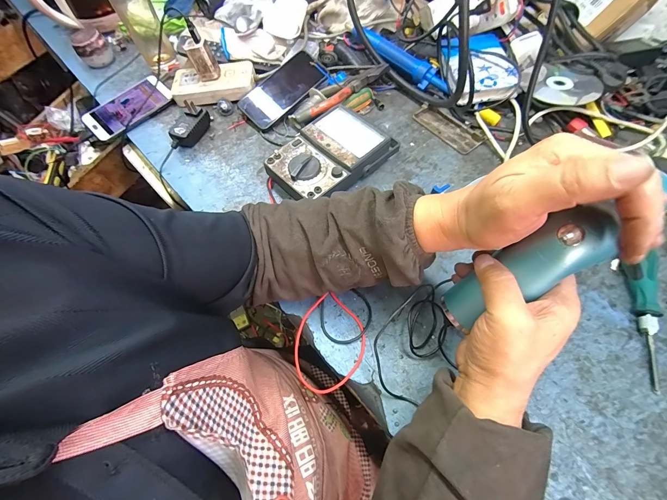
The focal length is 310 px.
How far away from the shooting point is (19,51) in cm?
101.3

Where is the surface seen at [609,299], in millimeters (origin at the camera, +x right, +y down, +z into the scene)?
(339, 61, 378)

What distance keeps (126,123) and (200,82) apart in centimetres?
15.4

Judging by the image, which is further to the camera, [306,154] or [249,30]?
[249,30]

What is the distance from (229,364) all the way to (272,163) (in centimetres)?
29.0

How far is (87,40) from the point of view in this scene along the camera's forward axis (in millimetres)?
622

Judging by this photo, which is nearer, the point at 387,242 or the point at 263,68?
the point at 387,242

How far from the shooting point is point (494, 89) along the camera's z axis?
488 millimetres

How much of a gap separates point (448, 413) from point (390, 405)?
98mm

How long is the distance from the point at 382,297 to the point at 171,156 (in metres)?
0.422

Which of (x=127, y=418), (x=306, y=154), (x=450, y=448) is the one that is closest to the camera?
(x=127, y=418)

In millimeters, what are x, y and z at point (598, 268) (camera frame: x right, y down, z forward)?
(343, 24, 397)

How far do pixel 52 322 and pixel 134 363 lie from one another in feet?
0.159

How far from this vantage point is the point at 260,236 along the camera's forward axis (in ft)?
1.040

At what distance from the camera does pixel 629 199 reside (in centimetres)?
18.1

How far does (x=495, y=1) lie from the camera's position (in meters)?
0.507

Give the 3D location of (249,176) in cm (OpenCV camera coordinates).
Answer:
(-13.5, -12.0, 49.7)

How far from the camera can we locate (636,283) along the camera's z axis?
0.366 metres

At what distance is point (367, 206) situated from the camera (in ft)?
0.916

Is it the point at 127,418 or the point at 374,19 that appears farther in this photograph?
the point at 374,19

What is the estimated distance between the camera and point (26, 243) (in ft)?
0.533

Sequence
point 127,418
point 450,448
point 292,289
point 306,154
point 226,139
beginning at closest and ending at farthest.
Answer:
point 127,418 < point 450,448 < point 292,289 < point 306,154 < point 226,139

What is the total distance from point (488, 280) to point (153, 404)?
0.254 m
